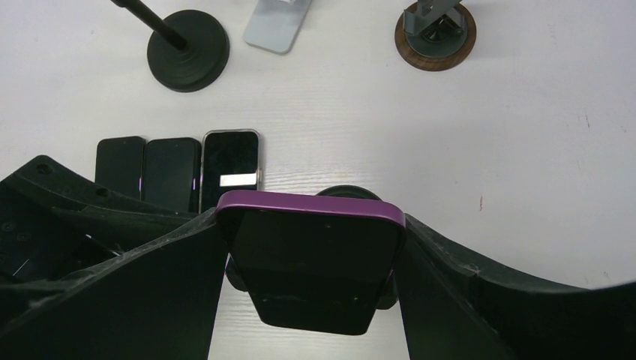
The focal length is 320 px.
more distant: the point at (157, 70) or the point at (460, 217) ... The point at (157, 70).
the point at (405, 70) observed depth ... 0.389 m.
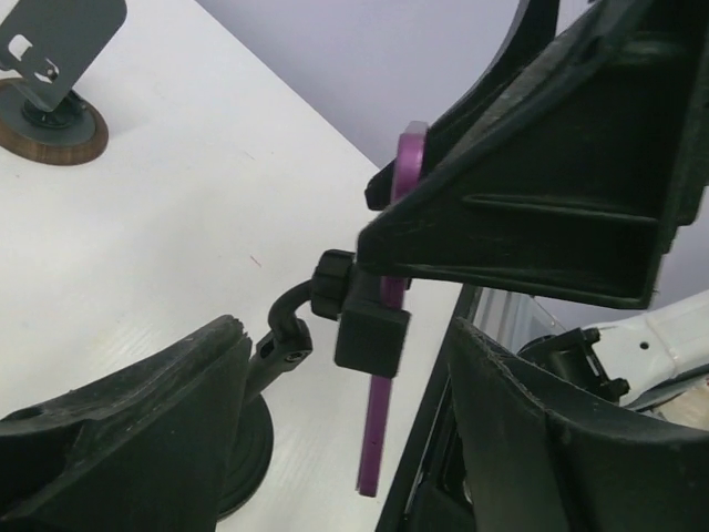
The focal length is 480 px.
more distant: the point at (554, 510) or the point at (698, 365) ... The point at (698, 365).
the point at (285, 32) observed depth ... 0.683 m.
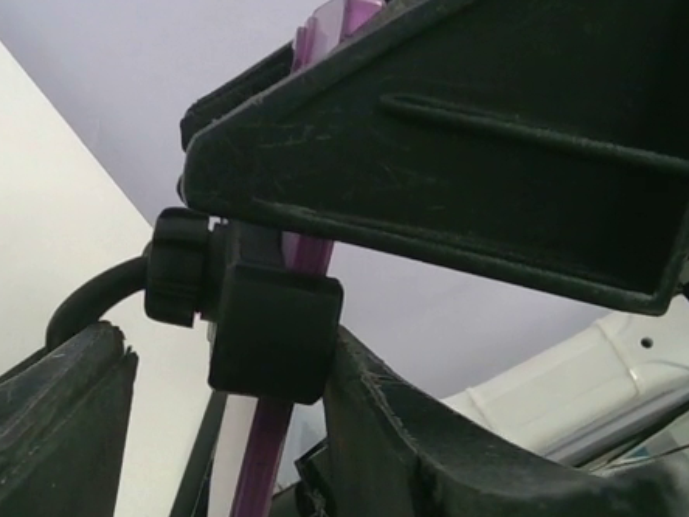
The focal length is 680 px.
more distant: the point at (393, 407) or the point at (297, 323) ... The point at (297, 323).
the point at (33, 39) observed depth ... 0.650 m.
